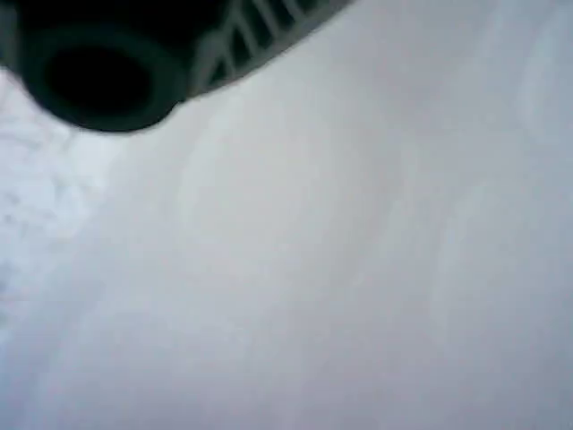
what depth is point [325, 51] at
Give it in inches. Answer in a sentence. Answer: The range from the camera to point [325, 51] is 8.2 inches.
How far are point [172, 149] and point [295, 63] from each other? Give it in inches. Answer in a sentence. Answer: distance from point [172, 149] to point [295, 63] is roughly 3.2 inches
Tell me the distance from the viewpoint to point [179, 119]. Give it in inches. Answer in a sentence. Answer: Point [179, 119] is at a depth of 8.6 inches.
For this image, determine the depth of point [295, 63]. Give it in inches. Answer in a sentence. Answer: Point [295, 63] is at a depth of 8.3 inches.
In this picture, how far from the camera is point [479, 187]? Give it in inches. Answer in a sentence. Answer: From the viewpoint of this photo, point [479, 187] is 8.9 inches away.
